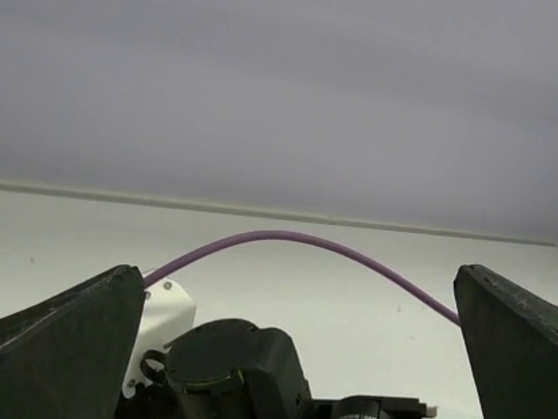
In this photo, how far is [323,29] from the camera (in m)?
0.732

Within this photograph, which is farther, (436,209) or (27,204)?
(436,209)

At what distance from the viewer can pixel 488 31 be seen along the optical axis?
77.2 cm

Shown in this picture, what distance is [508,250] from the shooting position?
0.952m

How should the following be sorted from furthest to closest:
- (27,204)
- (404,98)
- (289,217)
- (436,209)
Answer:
(436,209)
(289,217)
(404,98)
(27,204)

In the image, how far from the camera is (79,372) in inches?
4.52

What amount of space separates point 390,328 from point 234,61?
16.43 inches

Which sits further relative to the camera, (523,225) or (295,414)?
(523,225)

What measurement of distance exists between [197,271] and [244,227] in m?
0.140

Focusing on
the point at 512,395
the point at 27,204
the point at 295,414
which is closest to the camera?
the point at 512,395

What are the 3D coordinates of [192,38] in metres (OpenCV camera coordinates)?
(-0.112, -0.225, 0.711)

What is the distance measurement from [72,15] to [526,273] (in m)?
0.803

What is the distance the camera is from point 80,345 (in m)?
0.116

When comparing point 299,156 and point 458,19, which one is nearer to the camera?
point 458,19

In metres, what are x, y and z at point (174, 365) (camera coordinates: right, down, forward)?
(-0.057, 0.086, 0.294)

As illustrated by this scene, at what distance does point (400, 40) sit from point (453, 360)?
0.450m

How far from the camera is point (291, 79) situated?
76.6cm

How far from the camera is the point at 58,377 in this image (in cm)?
10.6

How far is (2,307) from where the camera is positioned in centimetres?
56.3

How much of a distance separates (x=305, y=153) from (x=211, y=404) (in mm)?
602

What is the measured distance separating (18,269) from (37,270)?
19 millimetres

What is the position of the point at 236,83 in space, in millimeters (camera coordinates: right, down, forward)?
(-59, -177, 756)

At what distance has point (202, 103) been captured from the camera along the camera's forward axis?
0.765m
